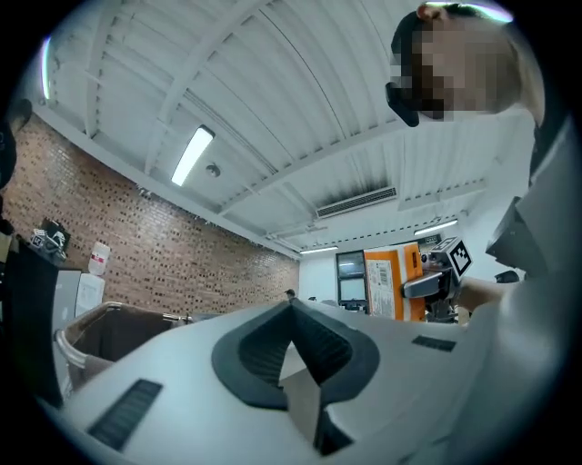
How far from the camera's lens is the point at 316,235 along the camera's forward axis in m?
5.226

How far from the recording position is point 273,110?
159.6 centimetres

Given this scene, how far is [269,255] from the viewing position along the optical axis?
17.196 ft

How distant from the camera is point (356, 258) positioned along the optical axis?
566.7 cm

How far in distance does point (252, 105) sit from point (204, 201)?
2.914m

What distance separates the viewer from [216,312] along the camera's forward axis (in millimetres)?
3061

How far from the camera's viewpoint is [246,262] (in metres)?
4.283

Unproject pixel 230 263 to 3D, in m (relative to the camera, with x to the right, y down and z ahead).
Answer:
(-1.997, 1.037, 3.779)

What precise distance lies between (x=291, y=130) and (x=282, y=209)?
219.9cm

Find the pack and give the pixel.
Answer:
(386, 283)

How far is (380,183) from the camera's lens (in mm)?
2758

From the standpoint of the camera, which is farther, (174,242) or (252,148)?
(174,242)

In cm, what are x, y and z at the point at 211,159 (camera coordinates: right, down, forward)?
(-170.9, -139.6, 228.4)

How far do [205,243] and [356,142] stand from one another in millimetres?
4062

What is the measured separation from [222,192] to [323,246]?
4.542 metres

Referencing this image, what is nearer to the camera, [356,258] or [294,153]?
[294,153]

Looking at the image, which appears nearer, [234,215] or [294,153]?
[294,153]

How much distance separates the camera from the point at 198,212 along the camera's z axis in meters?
3.186
